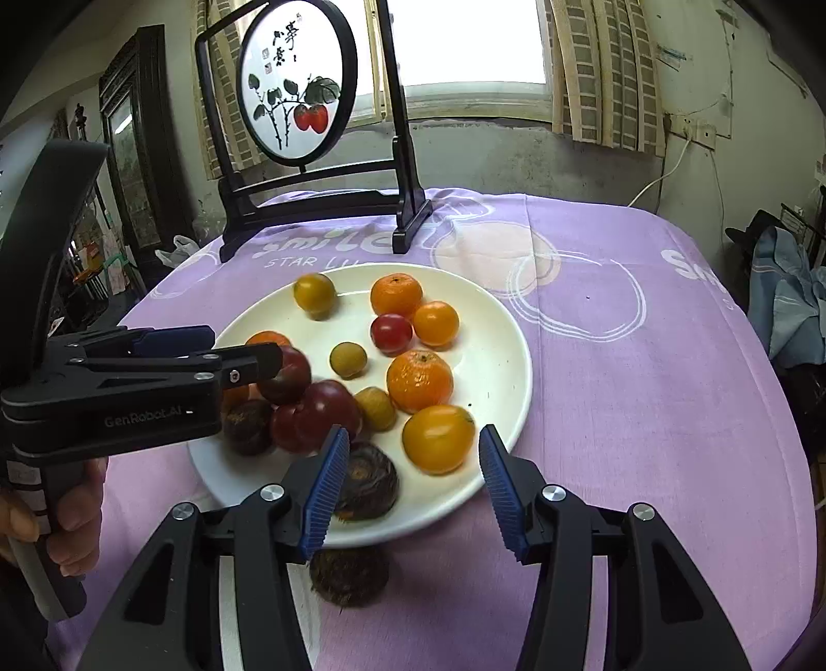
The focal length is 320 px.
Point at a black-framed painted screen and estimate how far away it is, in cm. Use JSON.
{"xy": [310, 134], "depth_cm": 35.9}
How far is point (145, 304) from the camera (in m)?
0.396
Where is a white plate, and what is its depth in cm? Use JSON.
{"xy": [496, 362], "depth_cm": 22.6}
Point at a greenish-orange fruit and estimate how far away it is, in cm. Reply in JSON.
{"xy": [314, 293], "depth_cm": 27.0}
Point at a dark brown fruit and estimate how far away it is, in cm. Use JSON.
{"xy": [349, 576], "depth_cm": 12.3}
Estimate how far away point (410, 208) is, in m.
0.408
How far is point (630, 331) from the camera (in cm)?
23.3
